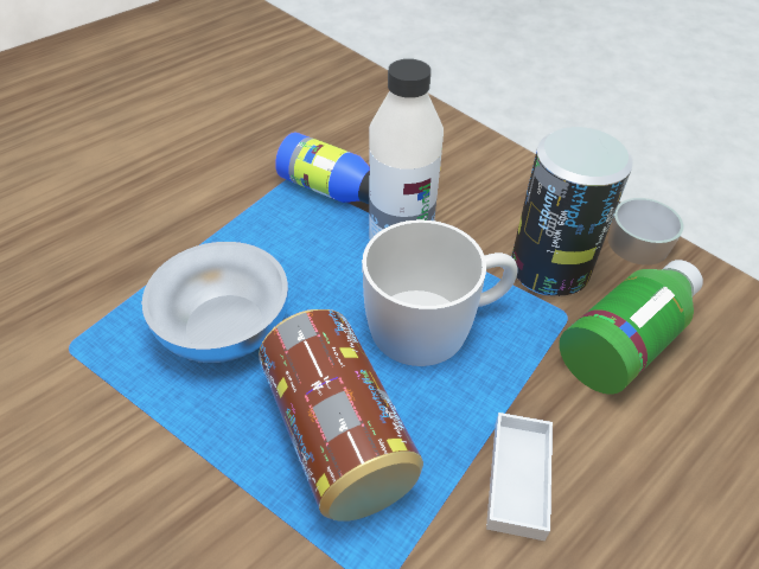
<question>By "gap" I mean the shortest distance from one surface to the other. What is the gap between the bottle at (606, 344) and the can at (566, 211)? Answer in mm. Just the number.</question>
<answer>26</answer>
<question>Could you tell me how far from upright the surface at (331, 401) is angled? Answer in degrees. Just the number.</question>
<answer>78</answer>
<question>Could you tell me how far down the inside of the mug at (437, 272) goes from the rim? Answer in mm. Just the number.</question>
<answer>70</answer>
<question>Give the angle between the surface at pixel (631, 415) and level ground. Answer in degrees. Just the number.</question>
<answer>0</answer>
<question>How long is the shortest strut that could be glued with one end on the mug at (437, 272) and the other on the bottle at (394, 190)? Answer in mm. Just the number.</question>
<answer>31</answer>
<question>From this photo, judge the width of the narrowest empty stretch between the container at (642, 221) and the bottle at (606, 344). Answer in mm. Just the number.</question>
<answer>26</answer>
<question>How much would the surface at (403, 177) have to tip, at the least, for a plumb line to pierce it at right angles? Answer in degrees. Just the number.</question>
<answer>90</answer>
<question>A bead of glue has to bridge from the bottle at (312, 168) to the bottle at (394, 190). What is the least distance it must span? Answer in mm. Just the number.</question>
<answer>7</answer>
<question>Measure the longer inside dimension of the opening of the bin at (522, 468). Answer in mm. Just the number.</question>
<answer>70</answer>
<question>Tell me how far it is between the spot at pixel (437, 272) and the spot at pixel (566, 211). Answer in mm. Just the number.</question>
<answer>108</answer>
